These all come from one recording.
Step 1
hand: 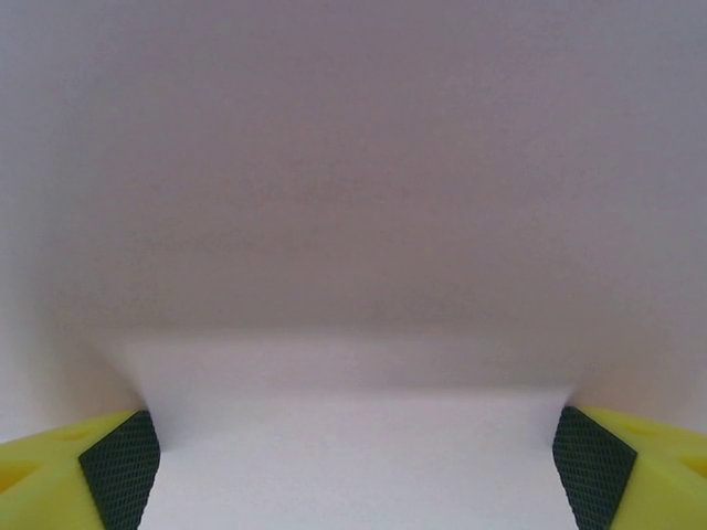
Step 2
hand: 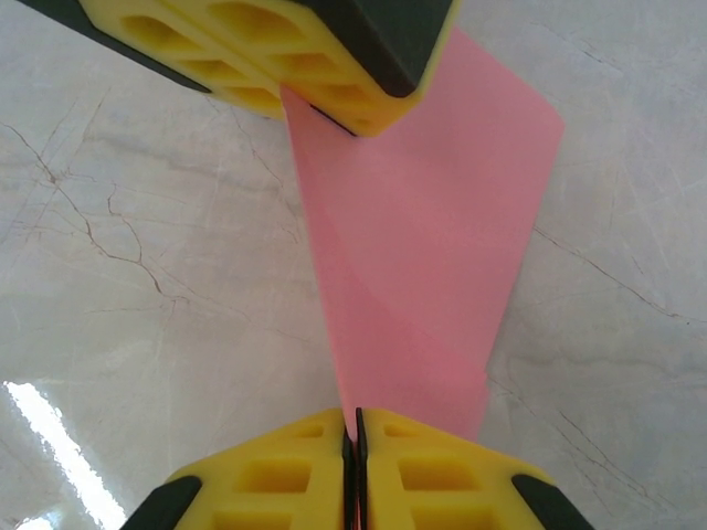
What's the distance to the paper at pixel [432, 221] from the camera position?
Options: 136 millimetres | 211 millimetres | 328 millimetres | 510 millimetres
136 millimetres

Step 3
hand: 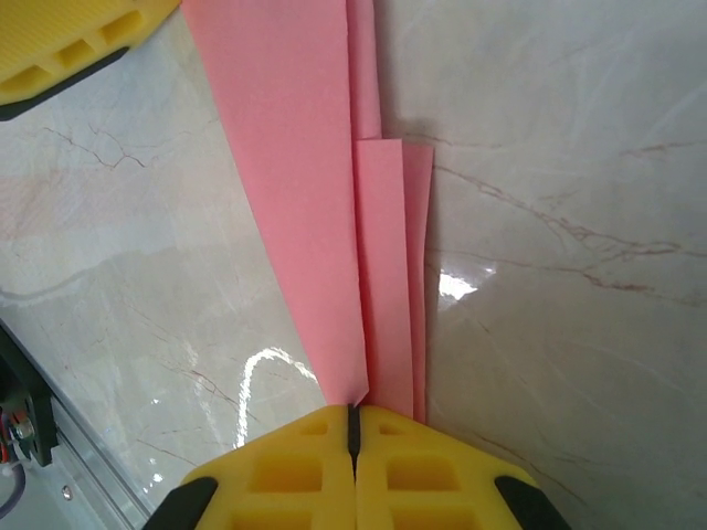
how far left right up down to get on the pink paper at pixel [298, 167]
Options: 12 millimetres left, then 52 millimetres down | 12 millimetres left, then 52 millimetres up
12 millimetres left, then 52 millimetres up

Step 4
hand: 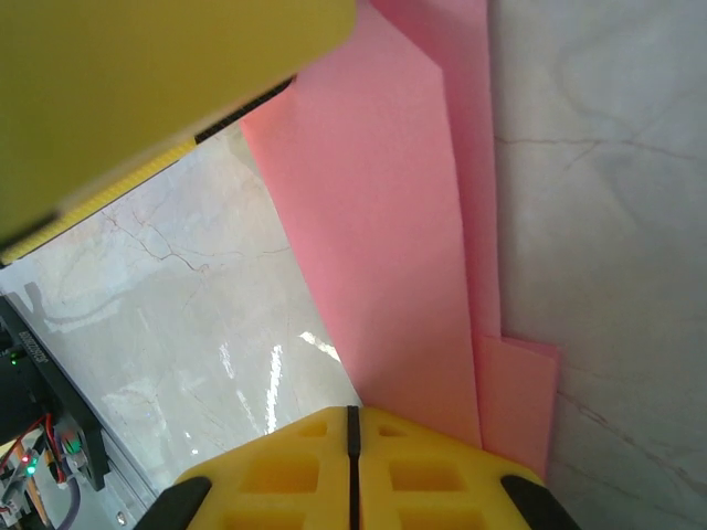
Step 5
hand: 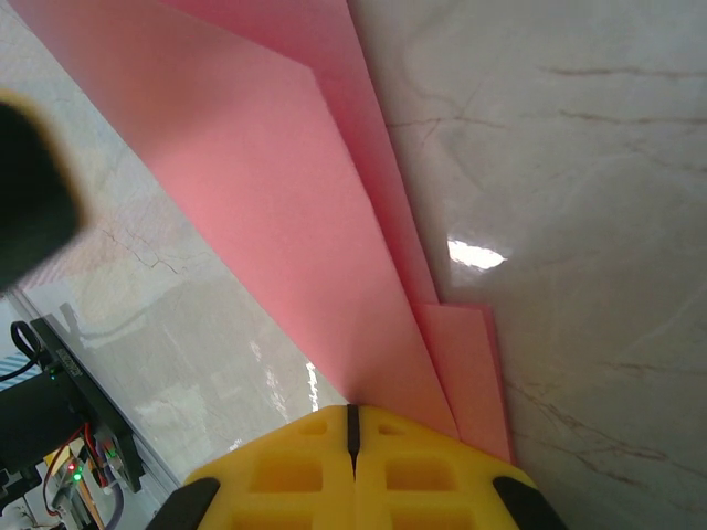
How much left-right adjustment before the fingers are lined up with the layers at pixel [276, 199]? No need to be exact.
14 millimetres left

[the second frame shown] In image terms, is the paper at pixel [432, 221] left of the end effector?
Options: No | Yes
No

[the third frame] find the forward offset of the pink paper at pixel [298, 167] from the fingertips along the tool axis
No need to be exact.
19 millimetres

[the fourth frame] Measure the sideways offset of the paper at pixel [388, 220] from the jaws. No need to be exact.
5 millimetres right

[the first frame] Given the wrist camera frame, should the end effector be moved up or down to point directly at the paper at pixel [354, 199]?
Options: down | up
up

